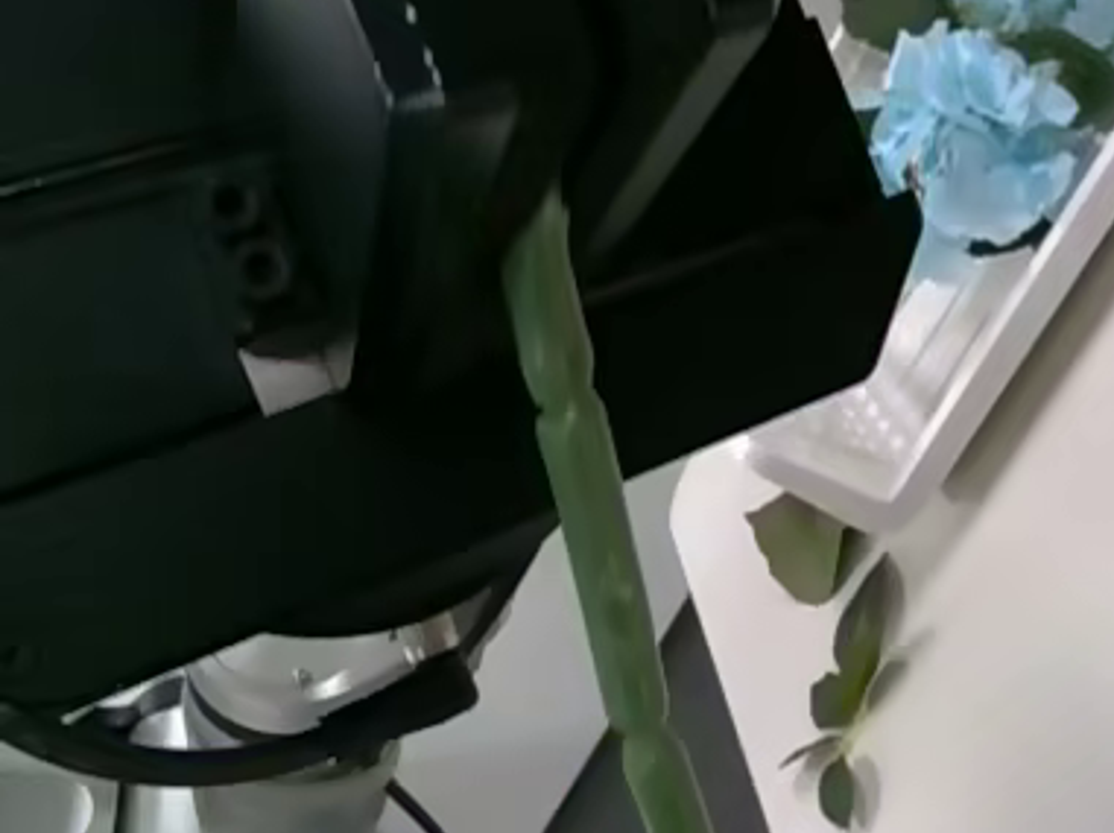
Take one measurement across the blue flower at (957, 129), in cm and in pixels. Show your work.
Real size ≈ 11.4 cm
Edges: (885, 82), (1061, 197)
Apparent size = sqrt((1061 - 885)^2 + (197 - 82)^2) = 210 px
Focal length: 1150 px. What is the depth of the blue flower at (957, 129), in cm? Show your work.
Distance = focal length * real size / apparent size = 1150 * 11.4 / 210 = 62.4 cm
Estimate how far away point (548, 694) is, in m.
2.92
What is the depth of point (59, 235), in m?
0.11
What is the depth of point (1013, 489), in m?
0.60
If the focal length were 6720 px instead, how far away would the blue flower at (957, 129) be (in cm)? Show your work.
Distance = focal length * real size / apparent size = 6720 * 11.4 / 210 = 364.8 cm
